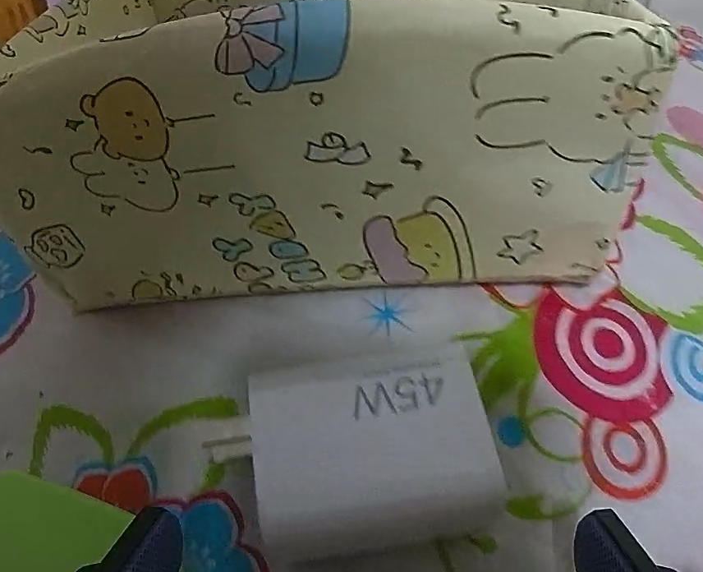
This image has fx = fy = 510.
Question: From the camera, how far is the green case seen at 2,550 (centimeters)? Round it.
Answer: 10 cm

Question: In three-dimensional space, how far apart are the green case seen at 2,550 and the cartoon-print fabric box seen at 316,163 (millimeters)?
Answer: 136 mm

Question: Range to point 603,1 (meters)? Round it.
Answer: 0.12 m

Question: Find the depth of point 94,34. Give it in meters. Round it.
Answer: 0.17 m

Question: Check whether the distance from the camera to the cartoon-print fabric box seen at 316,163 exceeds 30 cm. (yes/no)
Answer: No

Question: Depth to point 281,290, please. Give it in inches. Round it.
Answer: 6 in

